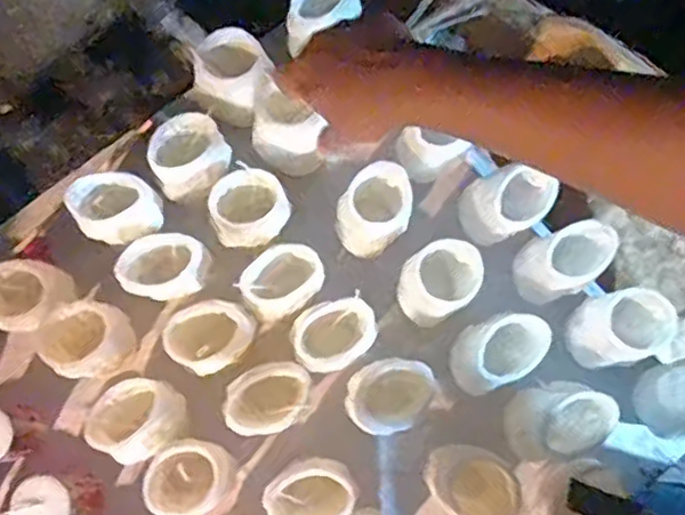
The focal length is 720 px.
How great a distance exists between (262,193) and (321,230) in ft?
0.284

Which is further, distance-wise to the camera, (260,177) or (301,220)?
(301,220)

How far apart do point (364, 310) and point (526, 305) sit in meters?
0.170

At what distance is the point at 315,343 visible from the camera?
0.735 meters

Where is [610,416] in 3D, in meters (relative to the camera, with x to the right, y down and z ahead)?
(0.231, 0.137, 0.634)

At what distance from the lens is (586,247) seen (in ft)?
2.209

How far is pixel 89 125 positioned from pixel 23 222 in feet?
0.400

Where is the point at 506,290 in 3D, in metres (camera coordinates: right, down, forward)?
(0.162, 0.033, 0.722)

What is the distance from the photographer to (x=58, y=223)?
73.8 cm

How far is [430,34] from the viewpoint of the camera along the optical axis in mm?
558

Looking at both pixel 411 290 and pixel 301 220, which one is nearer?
pixel 411 290

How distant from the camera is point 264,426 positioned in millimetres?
620

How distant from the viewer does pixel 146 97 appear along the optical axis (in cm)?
73.7

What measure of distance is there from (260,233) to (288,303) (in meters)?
0.074

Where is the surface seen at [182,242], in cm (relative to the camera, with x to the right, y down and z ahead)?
(-14.7, -1.4, 65.7)

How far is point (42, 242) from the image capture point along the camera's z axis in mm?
735

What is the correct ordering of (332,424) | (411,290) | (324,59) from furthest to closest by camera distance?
1. (332,424)
2. (411,290)
3. (324,59)

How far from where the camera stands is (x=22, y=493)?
603 millimetres

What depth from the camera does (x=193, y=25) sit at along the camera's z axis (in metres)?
0.785

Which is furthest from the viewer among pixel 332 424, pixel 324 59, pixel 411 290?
pixel 332 424

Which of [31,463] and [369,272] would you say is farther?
[369,272]

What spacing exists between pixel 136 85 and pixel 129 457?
14.59 inches

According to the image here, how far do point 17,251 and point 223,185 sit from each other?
0.787 feet
